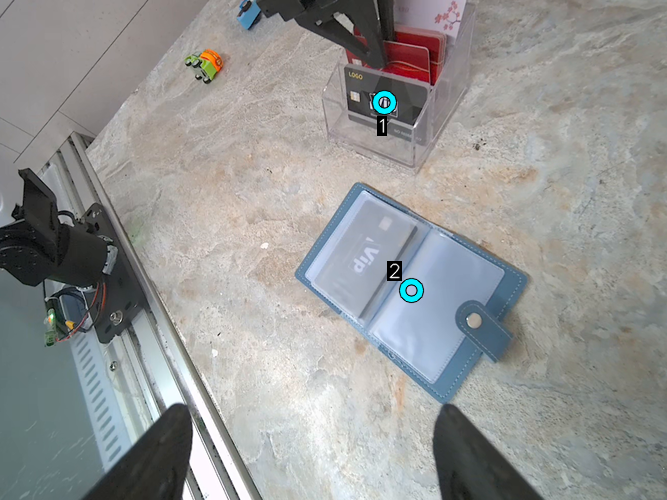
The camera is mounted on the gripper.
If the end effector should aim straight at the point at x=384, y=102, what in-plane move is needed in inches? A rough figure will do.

Slide 3 inches to the right and 2 inches up.

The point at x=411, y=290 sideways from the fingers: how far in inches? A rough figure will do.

3 inches to the right, roughly.

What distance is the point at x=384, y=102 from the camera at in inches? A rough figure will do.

The camera is 12 inches from the point at x=384, y=102.

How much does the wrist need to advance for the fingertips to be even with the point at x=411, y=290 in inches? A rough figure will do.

6 inches in the pointing direction.

